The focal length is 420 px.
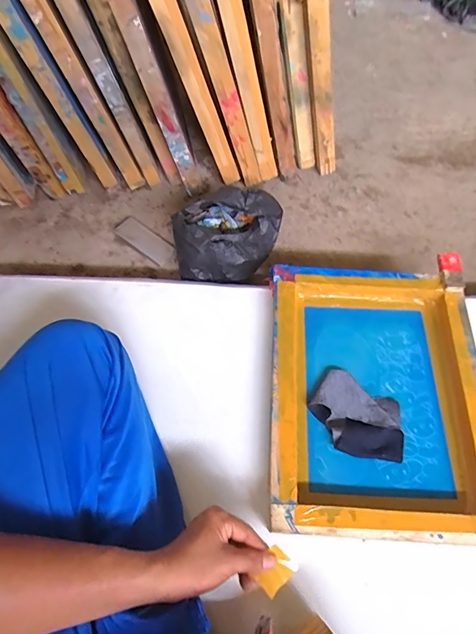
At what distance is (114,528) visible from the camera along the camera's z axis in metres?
0.477

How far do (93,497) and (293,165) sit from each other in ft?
2.552

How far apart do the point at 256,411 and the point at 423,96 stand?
1.020 metres

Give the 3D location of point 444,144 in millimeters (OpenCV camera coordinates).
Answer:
(500, -418, 1014)

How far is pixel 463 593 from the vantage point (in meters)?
0.533

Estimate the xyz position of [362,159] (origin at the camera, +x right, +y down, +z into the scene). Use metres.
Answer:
(0.298, -0.378, 1.002)

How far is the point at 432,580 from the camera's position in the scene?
54.1 cm

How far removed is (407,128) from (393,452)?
83.3 cm

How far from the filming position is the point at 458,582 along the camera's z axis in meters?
0.540

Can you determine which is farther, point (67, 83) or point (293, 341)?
point (67, 83)

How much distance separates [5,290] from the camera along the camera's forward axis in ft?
2.402

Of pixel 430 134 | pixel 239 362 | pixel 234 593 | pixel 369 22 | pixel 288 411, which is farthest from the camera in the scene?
pixel 369 22

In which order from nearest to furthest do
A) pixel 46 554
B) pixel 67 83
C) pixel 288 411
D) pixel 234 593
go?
pixel 46 554 → pixel 234 593 → pixel 288 411 → pixel 67 83

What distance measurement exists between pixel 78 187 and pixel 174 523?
741mm

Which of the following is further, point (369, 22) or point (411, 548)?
point (369, 22)

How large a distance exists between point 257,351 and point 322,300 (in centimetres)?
15.9

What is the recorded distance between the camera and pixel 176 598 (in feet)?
1.416

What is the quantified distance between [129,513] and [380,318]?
19.39 inches

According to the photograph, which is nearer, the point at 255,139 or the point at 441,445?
the point at 441,445

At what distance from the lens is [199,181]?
92.4cm

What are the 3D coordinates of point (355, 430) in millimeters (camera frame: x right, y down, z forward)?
(176, 171, 630)

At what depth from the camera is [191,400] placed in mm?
657

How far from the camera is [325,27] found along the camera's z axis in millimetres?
695
